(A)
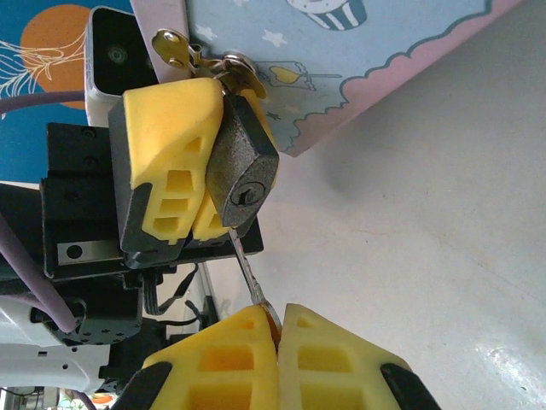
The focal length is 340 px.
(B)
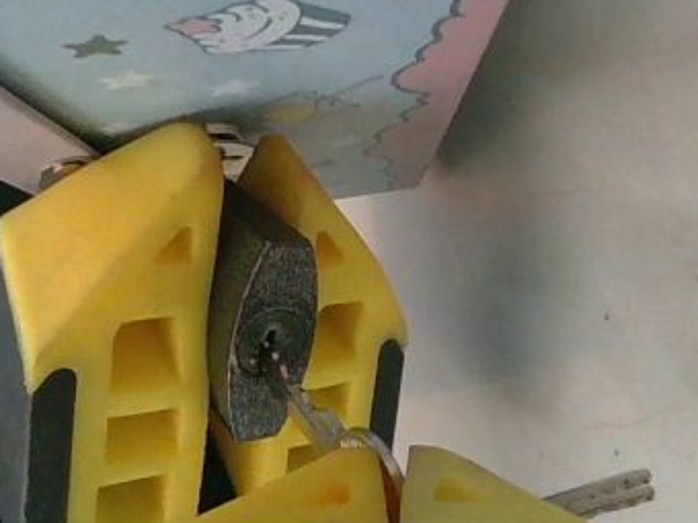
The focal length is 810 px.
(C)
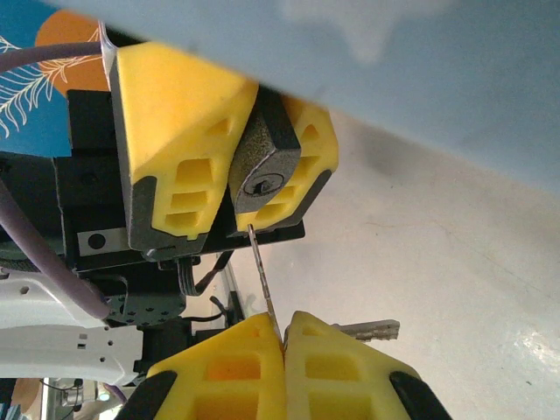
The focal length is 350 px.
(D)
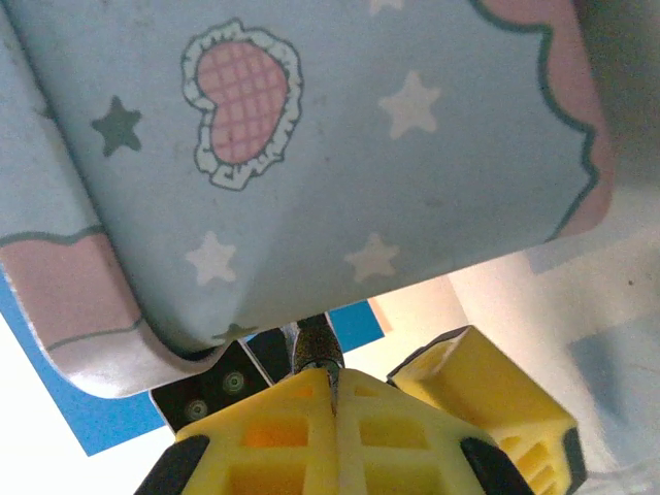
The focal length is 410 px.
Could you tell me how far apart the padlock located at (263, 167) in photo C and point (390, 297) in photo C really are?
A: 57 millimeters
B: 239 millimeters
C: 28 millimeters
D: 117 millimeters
D
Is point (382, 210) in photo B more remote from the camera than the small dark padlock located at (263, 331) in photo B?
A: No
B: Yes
B
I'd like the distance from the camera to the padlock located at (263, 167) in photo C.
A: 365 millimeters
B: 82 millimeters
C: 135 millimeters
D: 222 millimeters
B
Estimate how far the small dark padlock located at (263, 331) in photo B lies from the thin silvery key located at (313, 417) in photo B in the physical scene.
16 millimeters.
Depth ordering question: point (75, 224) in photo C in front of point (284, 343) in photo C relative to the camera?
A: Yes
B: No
B
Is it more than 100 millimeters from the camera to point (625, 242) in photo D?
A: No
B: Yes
A
